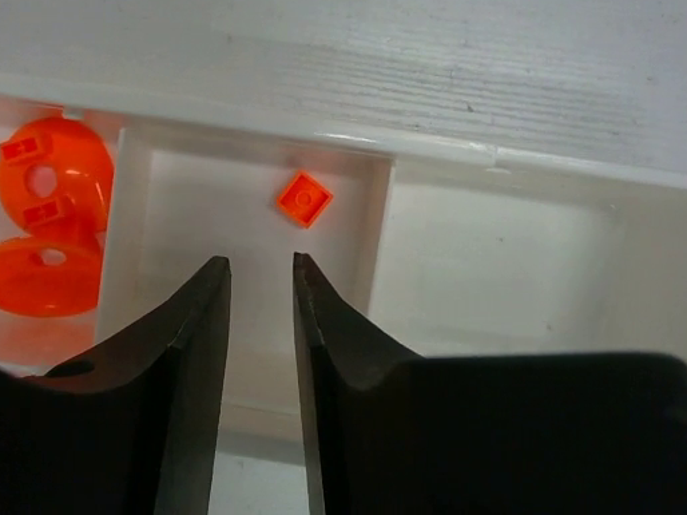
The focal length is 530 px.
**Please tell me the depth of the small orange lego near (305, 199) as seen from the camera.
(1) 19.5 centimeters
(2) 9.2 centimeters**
1

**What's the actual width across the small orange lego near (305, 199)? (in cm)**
1.5 centimeters

